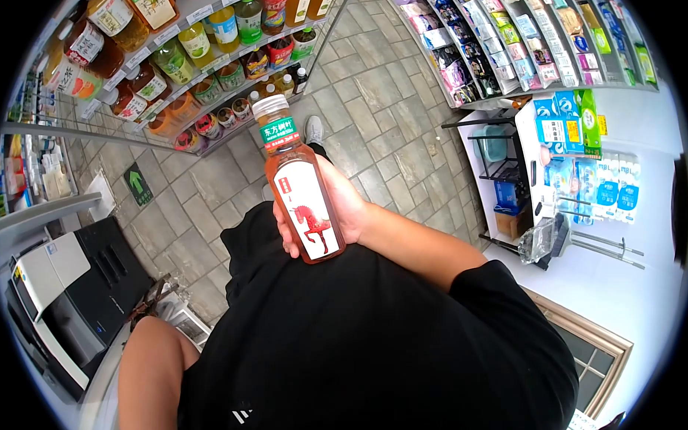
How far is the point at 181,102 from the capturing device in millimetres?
537

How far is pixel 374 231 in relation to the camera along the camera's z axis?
32.0 cm

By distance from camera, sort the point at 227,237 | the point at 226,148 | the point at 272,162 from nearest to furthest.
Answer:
the point at 272,162, the point at 227,237, the point at 226,148

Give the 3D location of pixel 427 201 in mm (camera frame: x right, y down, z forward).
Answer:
(654, -103, 1702)

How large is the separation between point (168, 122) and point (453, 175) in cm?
193.6

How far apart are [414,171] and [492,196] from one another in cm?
84.1

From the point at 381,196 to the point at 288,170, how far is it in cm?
134.1

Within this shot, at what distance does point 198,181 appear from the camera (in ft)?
3.736

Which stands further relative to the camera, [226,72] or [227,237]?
[226,72]

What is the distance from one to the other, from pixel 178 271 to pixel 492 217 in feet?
8.228

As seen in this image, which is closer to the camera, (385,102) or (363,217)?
(363,217)

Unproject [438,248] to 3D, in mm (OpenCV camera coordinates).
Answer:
(138, 49, 311)

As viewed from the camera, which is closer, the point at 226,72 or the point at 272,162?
the point at 272,162

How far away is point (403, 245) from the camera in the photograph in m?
0.319

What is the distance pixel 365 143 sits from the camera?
56.23 inches

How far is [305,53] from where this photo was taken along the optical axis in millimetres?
718

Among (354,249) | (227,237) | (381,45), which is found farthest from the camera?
(381,45)

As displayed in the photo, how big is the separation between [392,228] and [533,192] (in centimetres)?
140.6

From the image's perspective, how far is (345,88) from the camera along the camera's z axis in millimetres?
1317

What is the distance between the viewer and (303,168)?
23.2cm

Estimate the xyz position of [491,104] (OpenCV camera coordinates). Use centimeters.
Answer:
(107.6, -79.5, 125.5)

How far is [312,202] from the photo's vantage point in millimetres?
248

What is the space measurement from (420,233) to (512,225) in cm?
177.6
